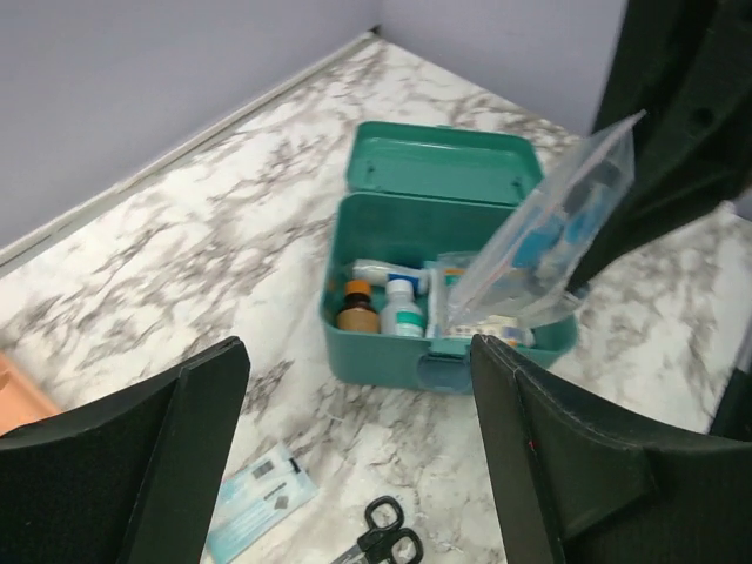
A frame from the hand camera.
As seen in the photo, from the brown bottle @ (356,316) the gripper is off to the right.
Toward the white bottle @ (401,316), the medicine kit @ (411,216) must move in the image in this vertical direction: down.
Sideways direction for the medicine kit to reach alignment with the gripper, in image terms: left.
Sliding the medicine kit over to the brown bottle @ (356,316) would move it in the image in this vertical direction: down.
